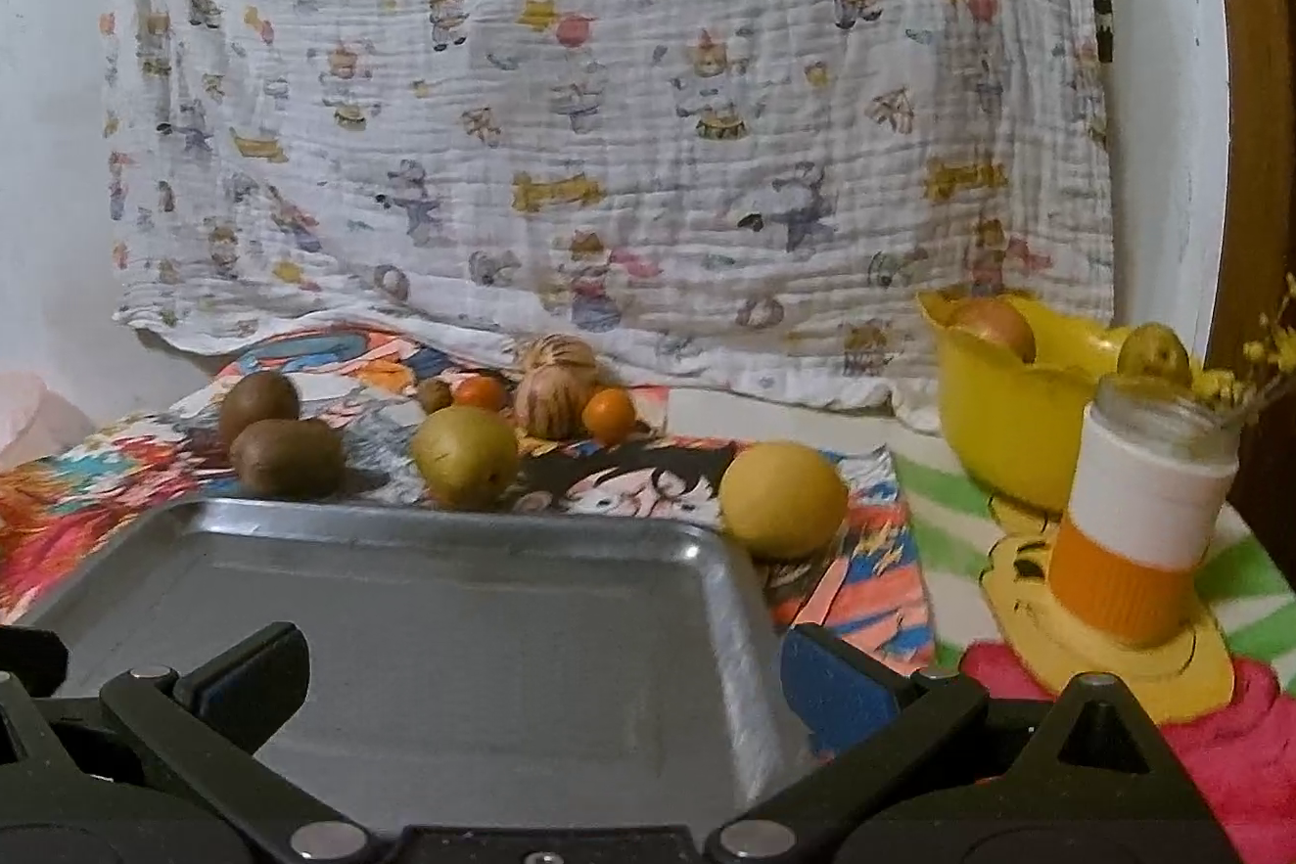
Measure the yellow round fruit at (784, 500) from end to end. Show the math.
Real span: about 5.6 cm
Edge pixels: (784, 442), (784, 560)
Span in pixels = 560 - 442 = 118 px
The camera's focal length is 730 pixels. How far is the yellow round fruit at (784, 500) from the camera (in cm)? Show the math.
Distance = focal length * real span / span in pixels = 730 * 5.6 / 118 = 34.6 cm
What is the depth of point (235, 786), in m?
0.06
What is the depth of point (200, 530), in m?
0.36
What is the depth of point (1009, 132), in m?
0.42
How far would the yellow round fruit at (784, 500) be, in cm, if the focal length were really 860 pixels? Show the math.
Distance = focal length * real span / span in pixels = 860 * 5.6 / 118 = 40.8 cm
